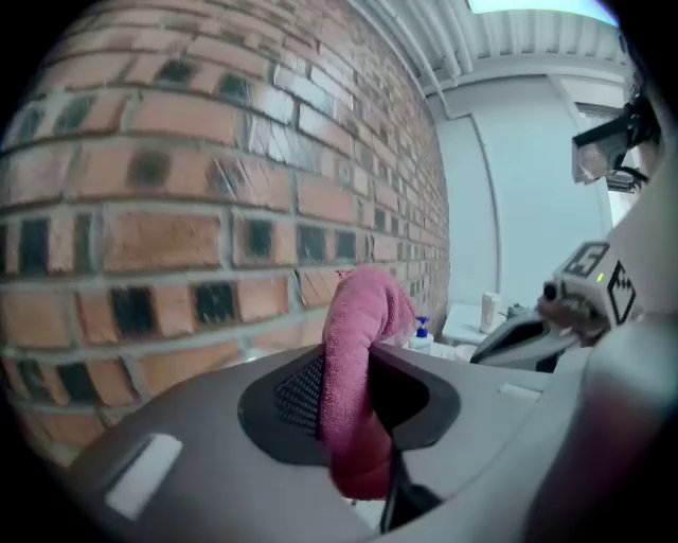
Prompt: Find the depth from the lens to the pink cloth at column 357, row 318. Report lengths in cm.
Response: ~10.1 cm

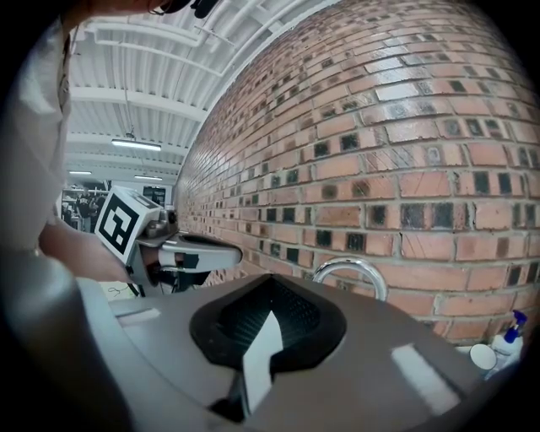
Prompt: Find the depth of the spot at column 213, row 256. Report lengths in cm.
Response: ~14.5 cm

